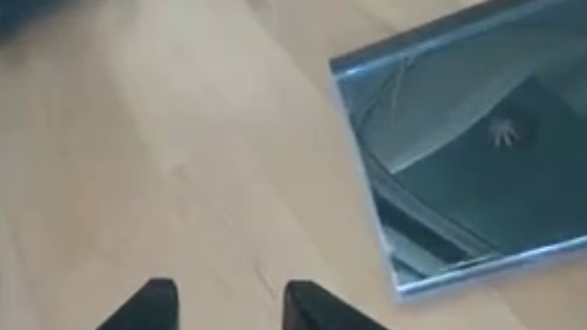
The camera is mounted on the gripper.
Tell me the distance from the camera to the dark case seen at x=544, y=119.
[a] 12.5 inches [b] 25.1 inches
-> a
Camera-to-surface at x=333, y=23 range?
[a] 16.0 inches [b] 8.9 inches
-> a
What distance separates the surface at x=209, y=218 from the camera?
[a] 13.6 inches [b] 20.5 inches
-> a
the depth at the surface at x=559, y=80?
[a] 26.6 inches [b] 12.9 inches [c] 112.0 inches [d] 54.5 inches
-> b
I want to know how far the surface at x=366, y=201 is from the camera.
[a] 25.9 inches [b] 12.8 inches [c] 6.3 inches [d] 52.7 inches
-> b
In this picture, how far from the camera is the surface at x=130, y=128?
[a] 16.1 inches [b] 11.1 inches
-> a
closest to cam between the surface at x=438, y=273 and the surface at x=440, y=93?
[a] the surface at x=440, y=93 [b] the surface at x=438, y=273
-> b
